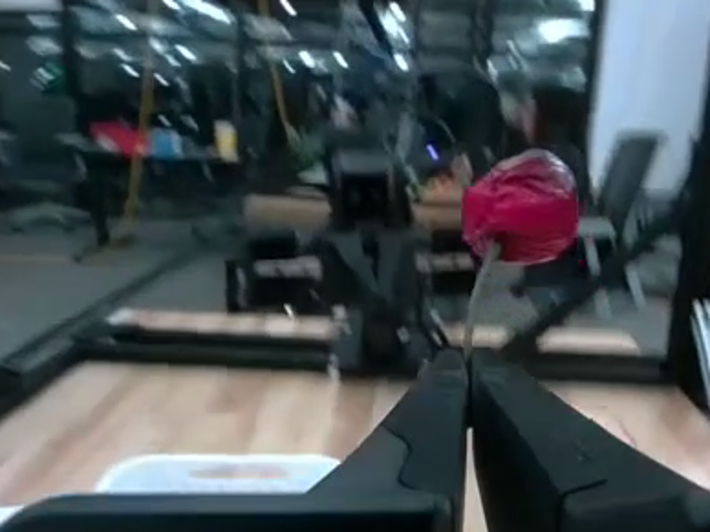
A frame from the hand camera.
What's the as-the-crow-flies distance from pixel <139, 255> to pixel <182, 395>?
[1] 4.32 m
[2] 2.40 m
1
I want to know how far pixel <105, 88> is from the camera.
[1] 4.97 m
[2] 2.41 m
1
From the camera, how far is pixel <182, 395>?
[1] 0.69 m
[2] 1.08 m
1
